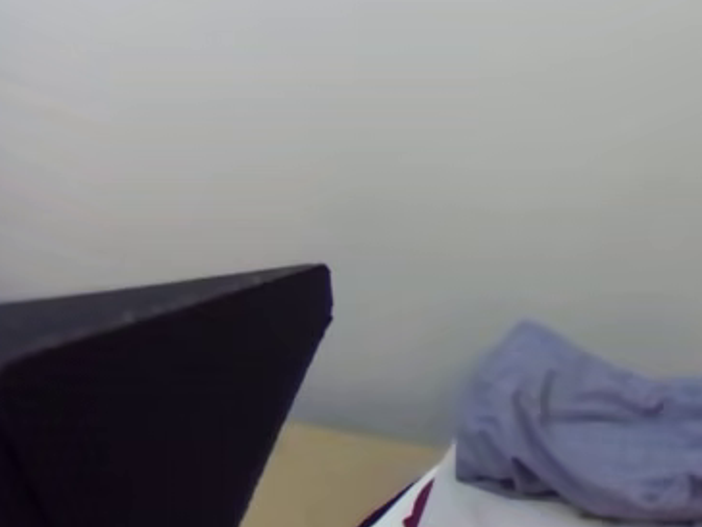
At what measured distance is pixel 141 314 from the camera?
0.236 ft

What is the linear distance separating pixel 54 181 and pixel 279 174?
0.26 metres

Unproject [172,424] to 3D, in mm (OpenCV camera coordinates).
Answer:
(-22, 19, 76)

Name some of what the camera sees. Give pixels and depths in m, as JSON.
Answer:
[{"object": "blue garment", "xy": [620, 445], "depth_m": 0.372}]

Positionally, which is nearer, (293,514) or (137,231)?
(293,514)

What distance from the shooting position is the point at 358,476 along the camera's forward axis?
614 millimetres

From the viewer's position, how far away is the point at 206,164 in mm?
662

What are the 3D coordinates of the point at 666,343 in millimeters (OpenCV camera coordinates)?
(360, 106, 712)

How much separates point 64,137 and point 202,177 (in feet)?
0.55

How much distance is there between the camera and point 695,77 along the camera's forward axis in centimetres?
61.5

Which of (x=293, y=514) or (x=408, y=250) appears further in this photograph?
(x=408, y=250)

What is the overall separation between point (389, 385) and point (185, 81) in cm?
38.4

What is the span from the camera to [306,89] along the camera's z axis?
2.079ft

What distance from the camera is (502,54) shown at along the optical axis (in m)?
0.61

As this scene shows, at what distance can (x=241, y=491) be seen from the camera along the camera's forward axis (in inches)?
3.51

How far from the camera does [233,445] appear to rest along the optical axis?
8.7cm

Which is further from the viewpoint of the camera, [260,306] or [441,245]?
[441,245]

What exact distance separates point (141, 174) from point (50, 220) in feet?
0.43
